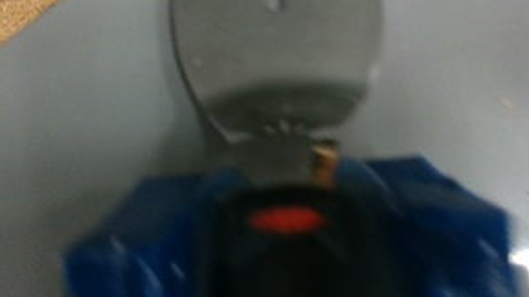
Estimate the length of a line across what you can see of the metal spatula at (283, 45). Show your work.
Real span ~ 4.0 cm
Opposite edges: (179, 48), (379, 44)
Apparent span = sqrt((379 - 179)**2 + (48 - 44)**2) = 200 px
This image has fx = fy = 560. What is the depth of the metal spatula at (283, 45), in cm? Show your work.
Depth = focal length * real span / apparent span = 560 * 4.0 / 200 = 11.2 cm
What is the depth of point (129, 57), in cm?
11.7
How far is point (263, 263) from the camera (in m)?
0.071
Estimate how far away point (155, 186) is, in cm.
9.0
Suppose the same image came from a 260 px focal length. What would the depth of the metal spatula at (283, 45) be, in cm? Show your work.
Depth = focal length * real span / apparent span = 260 * 4.0 / 200 = 5.2 cm
